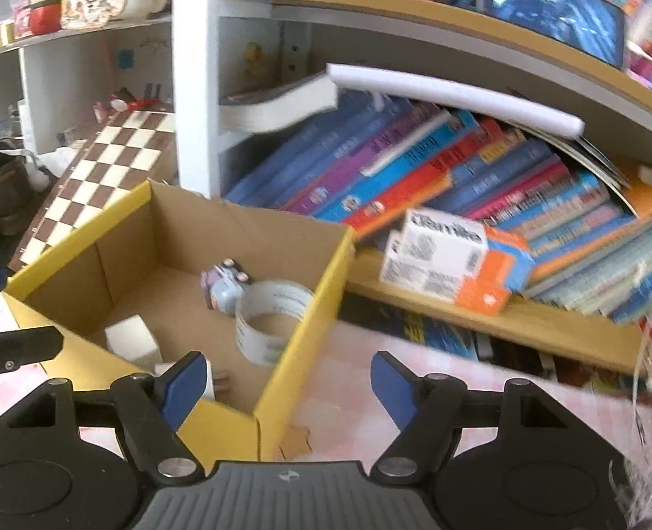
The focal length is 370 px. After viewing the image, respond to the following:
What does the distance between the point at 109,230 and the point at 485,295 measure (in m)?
0.40

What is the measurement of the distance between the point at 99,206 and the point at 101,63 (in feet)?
1.50

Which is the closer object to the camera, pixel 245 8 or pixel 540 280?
pixel 245 8

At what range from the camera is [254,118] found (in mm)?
362

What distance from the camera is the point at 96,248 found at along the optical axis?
32.4cm

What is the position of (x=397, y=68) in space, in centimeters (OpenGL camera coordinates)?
(11.3, 29.1, -49.9)

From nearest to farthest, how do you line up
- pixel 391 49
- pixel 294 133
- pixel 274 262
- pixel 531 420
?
pixel 531 420 < pixel 274 262 < pixel 294 133 < pixel 391 49

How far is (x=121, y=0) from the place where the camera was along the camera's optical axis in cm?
26.0

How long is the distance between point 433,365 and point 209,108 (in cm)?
34.4

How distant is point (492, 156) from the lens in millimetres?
360

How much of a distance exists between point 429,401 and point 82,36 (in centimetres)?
79.4

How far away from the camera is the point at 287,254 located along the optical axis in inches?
14.92

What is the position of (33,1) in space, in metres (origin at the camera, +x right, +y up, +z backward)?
(-0.415, 0.398, -0.317)

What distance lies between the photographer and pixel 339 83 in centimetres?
27.6

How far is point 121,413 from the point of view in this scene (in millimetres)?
68

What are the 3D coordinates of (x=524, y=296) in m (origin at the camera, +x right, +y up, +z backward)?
(0.252, -0.038, -0.425)

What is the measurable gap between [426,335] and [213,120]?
33.2 centimetres

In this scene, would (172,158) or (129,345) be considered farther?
(172,158)

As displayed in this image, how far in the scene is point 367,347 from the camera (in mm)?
388

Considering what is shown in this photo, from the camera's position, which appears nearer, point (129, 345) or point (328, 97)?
point (129, 345)

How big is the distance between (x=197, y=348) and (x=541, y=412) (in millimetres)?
337

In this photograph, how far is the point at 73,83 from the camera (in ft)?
1.75

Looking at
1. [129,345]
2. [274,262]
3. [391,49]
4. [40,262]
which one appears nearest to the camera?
[40,262]
